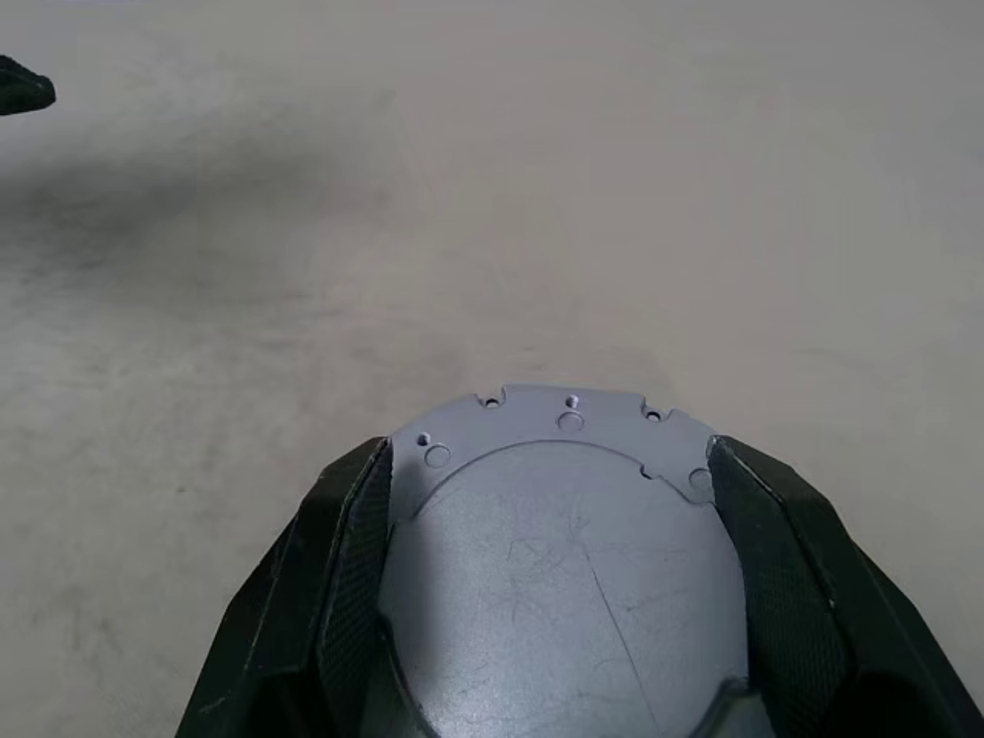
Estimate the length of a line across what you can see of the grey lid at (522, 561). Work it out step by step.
Real size ≈ 5.2 cm
Edge pixels: (388, 561), (737, 561)
Apparent size = 737 − 388 = 349 px
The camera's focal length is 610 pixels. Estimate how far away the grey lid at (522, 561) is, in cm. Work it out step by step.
Distance = focal length × real size ÷ apparent size = 610 × 5.2 ÷ 349 = 9.1 cm
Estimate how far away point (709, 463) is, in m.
0.100
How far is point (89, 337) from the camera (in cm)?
17.5
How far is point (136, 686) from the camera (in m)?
0.115
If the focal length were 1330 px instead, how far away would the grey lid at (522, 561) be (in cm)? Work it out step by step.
Distance = focal length × real size ÷ apparent size = 1330 × 5.2 ÷ 349 = 19.8 cm
